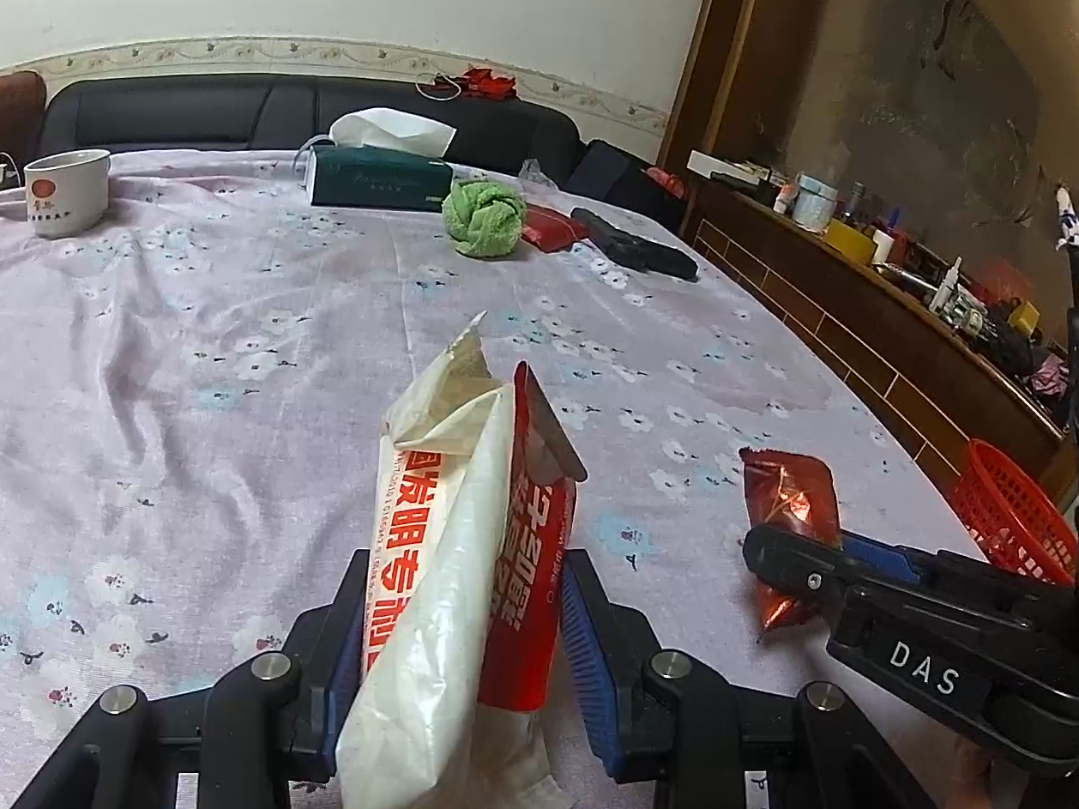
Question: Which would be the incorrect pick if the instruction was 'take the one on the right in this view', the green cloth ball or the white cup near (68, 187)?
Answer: The white cup.

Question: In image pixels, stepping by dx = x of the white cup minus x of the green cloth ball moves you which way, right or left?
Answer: Left.

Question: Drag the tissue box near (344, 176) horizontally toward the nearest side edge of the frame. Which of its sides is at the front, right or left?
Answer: Left.

